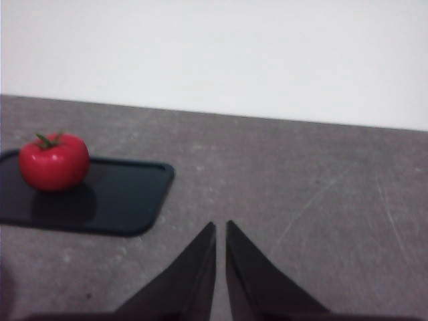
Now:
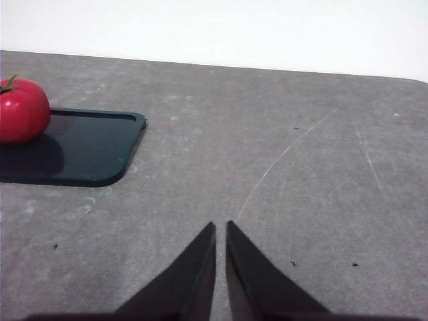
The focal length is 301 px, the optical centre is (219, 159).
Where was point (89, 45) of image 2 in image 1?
[124, 96]
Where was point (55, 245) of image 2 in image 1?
[89, 296]
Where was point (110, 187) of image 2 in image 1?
[140, 238]
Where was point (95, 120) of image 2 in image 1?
[128, 169]
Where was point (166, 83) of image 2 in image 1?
[192, 132]
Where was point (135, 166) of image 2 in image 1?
[163, 217]
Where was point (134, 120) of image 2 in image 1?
[163, 170]
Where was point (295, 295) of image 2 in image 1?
on the gripper
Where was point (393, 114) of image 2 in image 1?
[414, 169]
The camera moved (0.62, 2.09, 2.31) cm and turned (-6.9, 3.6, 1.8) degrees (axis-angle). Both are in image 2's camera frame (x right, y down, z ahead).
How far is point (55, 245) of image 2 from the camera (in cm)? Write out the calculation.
In image 1: (89, 296)
Lens distortion: small
Corrected for the turn = (89, 296) rotated by (6.9, -3.6, -1.8) degrees = (76, 262)
Shift in x = 76 - 55 = 21 px
Pixels from centre = 76 - 219 = -143 px
Depth = (focal length * move right - pixels from centre * move ahead) / shift = (301 * 0.62 - (-143) * 2.31) / 21 = (186.62 - (-330.33)) / 21 = 516.95 / 21 = 24.6 cm
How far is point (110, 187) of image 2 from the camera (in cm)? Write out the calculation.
In image 1: (140, 238)
Lens distortion: small
Corrected for the turn = (140, 238) rotated by (6.9, -3.6, -1.8) degrees = (124, 204)
Shift in y = 204 - 187 = 17 px
Pixels from centre = 204 - 159 = 45 px
Depth = (focal length * move down - pixels from centre * move ahead) / shift = (301 * 2.09 - 45 * 2.31) / 17 = (629.09 - 103.95) / 17 = 525.14 / 17 = 30.9 cm
